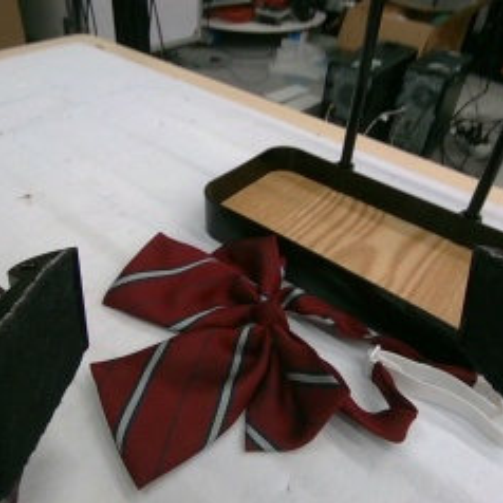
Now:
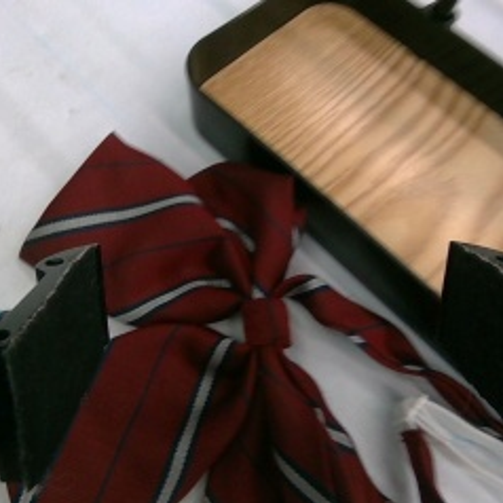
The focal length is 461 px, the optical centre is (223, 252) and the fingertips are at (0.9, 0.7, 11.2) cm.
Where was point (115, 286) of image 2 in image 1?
[167, 310]
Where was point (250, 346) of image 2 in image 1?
[263, 326]
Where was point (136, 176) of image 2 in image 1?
[177, 252]
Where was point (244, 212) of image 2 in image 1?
[247, 264]
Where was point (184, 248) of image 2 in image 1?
[212, 285]
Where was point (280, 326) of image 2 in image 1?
[280, 313]
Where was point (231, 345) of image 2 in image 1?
[249, 332]
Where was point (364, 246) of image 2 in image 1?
[332, 271]
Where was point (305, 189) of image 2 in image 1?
[287, 243]
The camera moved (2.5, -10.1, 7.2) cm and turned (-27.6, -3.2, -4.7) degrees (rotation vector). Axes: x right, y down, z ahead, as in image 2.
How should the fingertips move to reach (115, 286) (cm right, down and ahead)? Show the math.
Match in image 1: (167, 310)
Lens distortion: small
Without the rotation = (167, 310) rotated by (27.6, 3.2, 4.7) degrees = (196, 77)
Shift in y = 77 - 286 = -209 px
Pixels from centre = 77 - 252 = -175 px
Depth = (focal length · move down - pixels from centre · move ahead) / shift = (461 · (-10.1) - (-175) · 7.2) / (-209) = (-4656.1 - (-1260)) / (-209) = -3396.1 / (-209) = 16.2 cm
Right of the camera = (x - centre x) · depth / focal length = (115 - 223) · 16.2 / 461 = -3.8 cm
Down from the camera = (y - centre y) · depth / focal length = (286 - 252) · 16.2 / 461 = 1.2 cm
From the fingertips = (right, down, depth) - fingertips = (-3.8, 1.2, 16.2) - (0.9, 0.7, 11.2) = (-4.7, 0.5, 5.0) cm
Between the fingers? no
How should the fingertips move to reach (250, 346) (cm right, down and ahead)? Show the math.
Match in image 1: (263, 326)
Lens distortion: small
Without the rotation = (263, 326) rotated by (27.6, 3.2, 4.7) degrees = (295, 102)
Shift in y = 102 - 346 = -244 px
Pixels from centre = 102 - 252 = -150 px
Depth = (focal length · move down - pixels from centre · move ahead) / shift = (461 · (-10.1) - (-150) · 7.2) / (-244) = (-4656.1 - (-1080)) / (-244) = -3576.1 / (-244) = 14.7 cm
Right of the camera = (x - centre x) · depth / focal length = (250 - 223) · 14.7 / 461 = 0.9 cm
Down from the camera = (y - centre y) · depth / focal length = (346 - 252) · 14.7 / 461 = 3.0 cm
From the fingertips = (right, down, depth) - fingertips = (0.9, 3.0, 14.7) - (0.9, 0.7, 11.2) = (0.0, 2.3, 3.5) cm
Between the fingers? no
